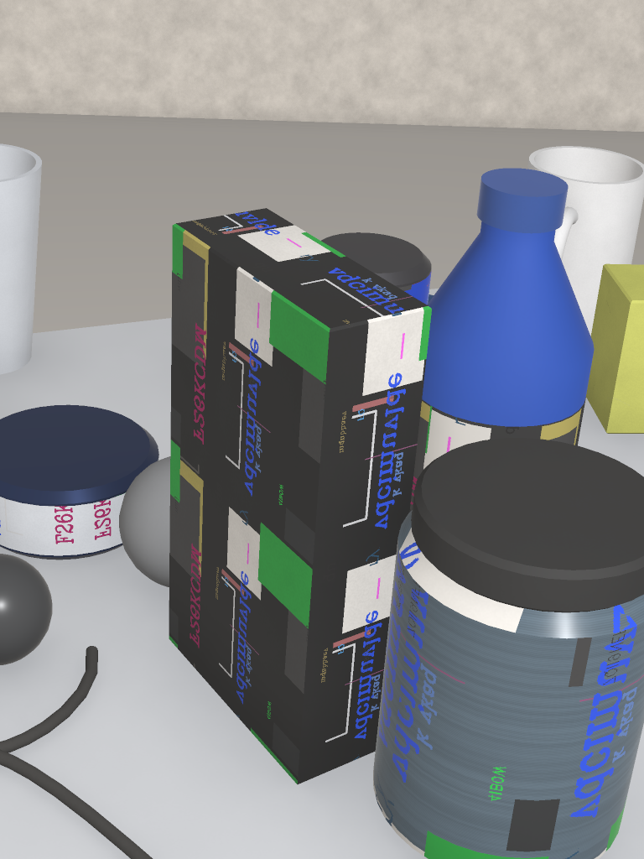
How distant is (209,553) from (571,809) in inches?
6.18

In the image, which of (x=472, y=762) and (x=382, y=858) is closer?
(x=472, y=762)

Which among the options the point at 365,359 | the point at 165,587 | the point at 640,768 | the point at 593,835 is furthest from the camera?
the point at 165,587

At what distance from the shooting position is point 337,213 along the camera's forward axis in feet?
10.366

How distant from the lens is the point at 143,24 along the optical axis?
3611 millimetres

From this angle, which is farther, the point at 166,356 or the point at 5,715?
the point at 166,356

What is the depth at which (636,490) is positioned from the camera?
0.429 m

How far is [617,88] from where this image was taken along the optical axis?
3830 millimetres

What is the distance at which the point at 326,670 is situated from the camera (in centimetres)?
46.3

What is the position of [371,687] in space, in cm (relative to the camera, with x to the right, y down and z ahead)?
(1.8, 9.1, 48.1)

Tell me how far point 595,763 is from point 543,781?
0.69 inches

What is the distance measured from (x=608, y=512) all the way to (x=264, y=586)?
0.122m

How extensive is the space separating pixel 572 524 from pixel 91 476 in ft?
0.819

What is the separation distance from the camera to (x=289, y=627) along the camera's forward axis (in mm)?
459

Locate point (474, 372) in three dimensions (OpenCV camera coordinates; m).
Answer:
(0.053, -0.020, 0.474)

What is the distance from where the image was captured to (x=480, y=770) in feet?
1.382

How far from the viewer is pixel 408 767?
0.441 metres
